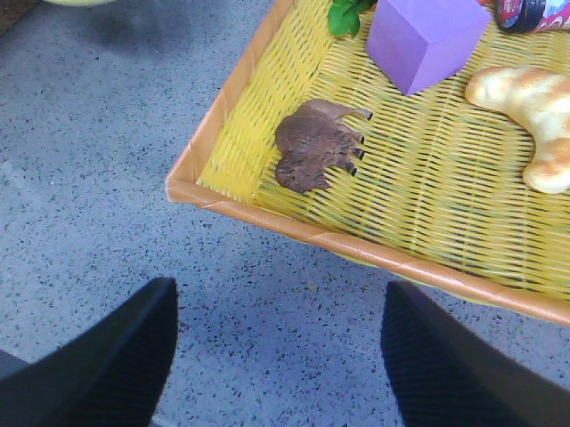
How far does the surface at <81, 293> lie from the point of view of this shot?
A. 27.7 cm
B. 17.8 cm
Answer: A
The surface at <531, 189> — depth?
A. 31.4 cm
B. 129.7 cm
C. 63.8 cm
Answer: A
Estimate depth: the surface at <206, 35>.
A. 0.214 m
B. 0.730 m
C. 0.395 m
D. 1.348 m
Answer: C
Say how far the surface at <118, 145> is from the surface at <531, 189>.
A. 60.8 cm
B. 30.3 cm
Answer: B
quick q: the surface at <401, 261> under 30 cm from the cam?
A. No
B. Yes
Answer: B
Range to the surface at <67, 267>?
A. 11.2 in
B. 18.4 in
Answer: A
